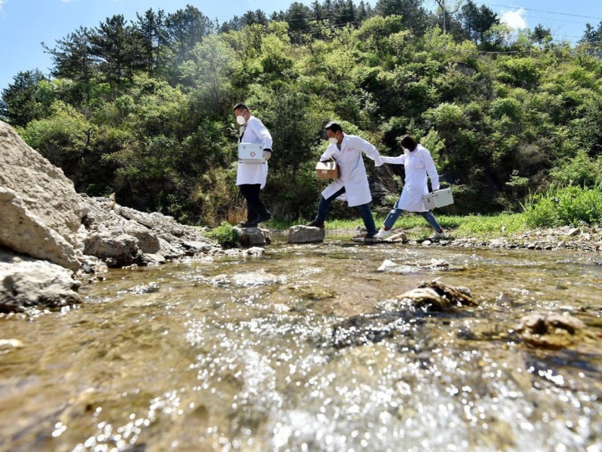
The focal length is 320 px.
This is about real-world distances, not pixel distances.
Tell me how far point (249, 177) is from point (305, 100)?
11978 millimetres

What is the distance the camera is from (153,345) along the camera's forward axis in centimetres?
177

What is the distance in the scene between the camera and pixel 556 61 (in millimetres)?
41286

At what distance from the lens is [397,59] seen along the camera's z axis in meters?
31.4

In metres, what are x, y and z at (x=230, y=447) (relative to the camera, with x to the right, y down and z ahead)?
(-0.22, 0.70, 1.03)

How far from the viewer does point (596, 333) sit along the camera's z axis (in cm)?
162

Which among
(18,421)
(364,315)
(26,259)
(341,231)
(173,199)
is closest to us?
(18,421)

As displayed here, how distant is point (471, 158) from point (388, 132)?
5493mm

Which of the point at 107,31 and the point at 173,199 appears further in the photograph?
the point at 107,31

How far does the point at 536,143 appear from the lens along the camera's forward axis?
789 inches

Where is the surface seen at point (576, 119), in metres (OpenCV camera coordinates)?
(19.44, -7.48, 22.18)

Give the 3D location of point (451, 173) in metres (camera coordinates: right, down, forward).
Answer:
(8.66, -3.01, 18.36)

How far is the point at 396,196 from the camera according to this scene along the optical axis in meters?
14.8

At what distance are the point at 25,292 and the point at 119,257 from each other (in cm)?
205

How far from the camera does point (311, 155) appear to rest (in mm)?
16756

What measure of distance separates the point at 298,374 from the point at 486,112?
88.2ft

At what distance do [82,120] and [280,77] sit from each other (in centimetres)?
1403

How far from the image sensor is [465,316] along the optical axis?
2.03m

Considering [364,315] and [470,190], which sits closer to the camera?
[364,315]

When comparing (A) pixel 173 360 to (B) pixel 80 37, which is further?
(B) pixel 80 37

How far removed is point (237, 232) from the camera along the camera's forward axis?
6976 mm

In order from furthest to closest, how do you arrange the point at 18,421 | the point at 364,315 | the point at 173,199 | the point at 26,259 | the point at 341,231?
the point at 173,199 → the point at 341,231 → the point at 26,259 → the point at 364,315 → the point at 18,421

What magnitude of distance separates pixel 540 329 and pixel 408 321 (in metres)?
0.68
